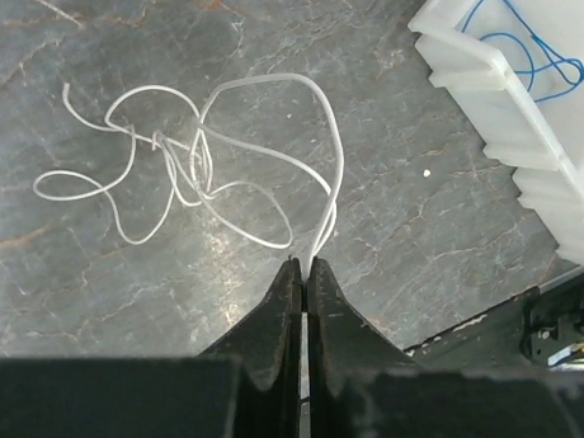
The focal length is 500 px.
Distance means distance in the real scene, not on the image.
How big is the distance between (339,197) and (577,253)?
28.1cm

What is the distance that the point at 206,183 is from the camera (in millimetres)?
330

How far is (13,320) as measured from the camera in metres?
0.293

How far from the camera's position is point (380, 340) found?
88mm

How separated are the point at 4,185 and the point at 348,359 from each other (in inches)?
10.42

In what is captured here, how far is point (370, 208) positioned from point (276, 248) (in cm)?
8.5

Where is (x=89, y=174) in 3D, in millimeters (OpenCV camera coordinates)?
(-119, -26, 297)

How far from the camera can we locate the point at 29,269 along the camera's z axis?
0.293 meters

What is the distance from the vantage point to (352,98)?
1.208ft

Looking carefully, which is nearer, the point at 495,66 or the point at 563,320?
the point at 495,66

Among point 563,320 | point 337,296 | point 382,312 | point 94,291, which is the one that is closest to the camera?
point 337,296

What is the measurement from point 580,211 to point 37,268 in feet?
1.355

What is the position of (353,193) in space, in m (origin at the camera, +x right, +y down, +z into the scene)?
(0.048, -0.020, 0.384)

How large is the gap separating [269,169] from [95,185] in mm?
113

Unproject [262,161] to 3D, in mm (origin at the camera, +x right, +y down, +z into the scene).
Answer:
(-20, -40, 345)

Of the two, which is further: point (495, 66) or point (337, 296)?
point (495, 66)

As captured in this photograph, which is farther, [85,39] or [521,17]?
[521,17]

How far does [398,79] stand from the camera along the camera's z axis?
0.384 m

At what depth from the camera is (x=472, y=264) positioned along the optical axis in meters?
0.457

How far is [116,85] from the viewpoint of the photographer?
0.967 ft

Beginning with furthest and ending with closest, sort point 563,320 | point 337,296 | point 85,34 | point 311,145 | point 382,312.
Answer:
1. point 563,320
2. point 382,312
3. point 311,145
4. point 85,34
5. point 337,296

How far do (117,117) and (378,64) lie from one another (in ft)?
0.638

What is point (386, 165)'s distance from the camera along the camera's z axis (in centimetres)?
39.3
